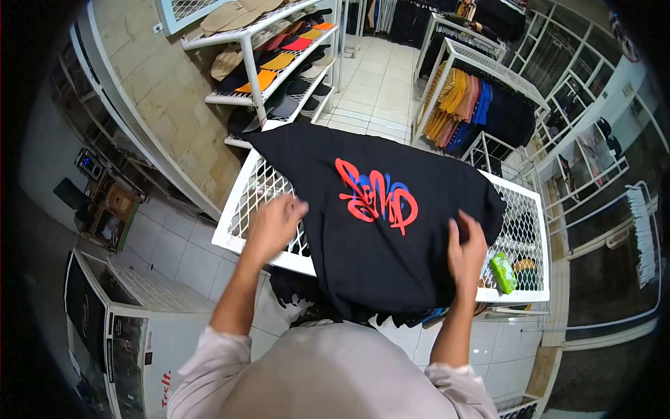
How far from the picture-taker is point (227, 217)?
45.5 centimetres

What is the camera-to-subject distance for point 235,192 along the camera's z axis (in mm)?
482

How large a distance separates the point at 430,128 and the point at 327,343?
1.83 meters

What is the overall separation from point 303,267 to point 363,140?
0.38 metres

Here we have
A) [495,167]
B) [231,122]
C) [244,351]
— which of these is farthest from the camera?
[495,167]

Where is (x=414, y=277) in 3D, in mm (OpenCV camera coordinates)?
(142, 147, 424)

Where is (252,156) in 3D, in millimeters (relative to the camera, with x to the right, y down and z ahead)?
(-256, -139, 528)

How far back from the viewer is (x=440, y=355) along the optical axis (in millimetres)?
339

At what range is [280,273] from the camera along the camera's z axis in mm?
642

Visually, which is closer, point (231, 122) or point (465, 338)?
point (465, 338)

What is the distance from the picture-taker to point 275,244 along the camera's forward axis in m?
0.35

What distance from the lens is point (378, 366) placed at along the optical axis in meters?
0.25

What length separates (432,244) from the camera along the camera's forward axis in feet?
1.52

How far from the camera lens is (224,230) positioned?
0.44 metres

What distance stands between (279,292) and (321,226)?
42.3 centimetres

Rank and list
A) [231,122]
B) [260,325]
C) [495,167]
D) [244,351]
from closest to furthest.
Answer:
[244,351] → [231,122] → [260,325] → [495,167]

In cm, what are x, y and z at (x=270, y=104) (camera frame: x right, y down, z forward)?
(-35.4, -47.8, 86.8)

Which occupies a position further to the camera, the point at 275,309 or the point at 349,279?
the point at 275,309

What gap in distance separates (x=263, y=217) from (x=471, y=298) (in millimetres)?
411

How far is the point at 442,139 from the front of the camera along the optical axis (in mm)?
1738

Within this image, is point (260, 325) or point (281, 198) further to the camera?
point (260, 325)

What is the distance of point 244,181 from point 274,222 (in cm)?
21.9

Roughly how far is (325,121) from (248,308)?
194.4 centimetres
